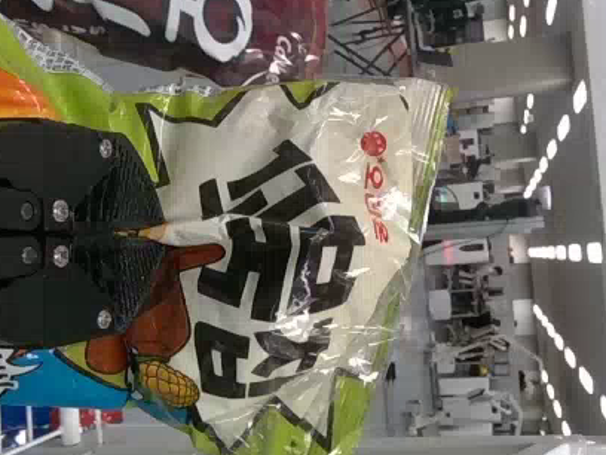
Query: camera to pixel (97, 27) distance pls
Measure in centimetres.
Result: It's 31.9 centimetres away.
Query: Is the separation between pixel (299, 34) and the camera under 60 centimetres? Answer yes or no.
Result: yes
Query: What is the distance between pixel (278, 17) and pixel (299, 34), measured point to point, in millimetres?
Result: About 17 millimetres apart.
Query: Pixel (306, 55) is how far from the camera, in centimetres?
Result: Depth: 36.2 centimetres.
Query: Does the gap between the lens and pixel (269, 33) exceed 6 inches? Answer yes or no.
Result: yes
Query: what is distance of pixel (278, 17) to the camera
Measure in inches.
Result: Somewhere near 13.7 inches.
